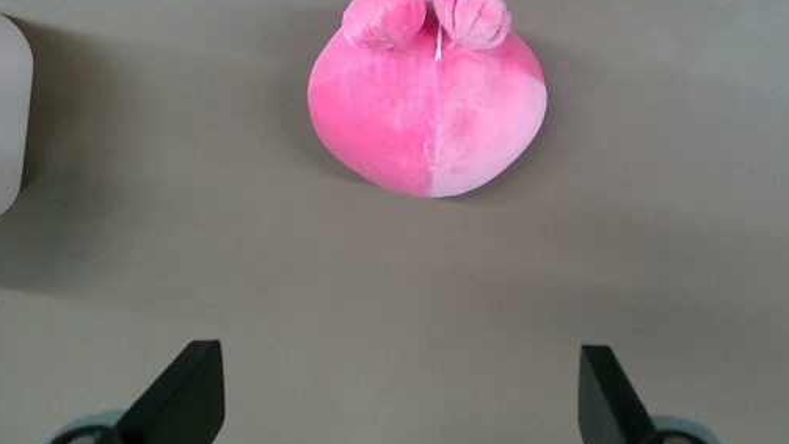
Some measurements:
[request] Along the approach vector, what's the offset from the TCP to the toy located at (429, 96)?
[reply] Still 269 millimetres.
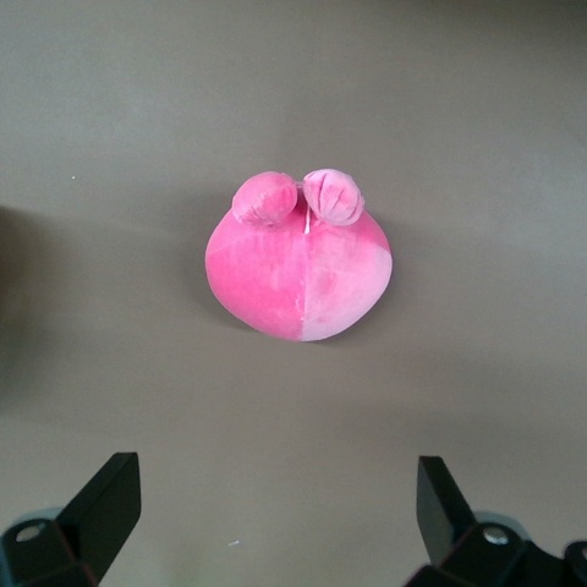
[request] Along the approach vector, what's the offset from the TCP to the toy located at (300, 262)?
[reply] Still 267 millimetres.
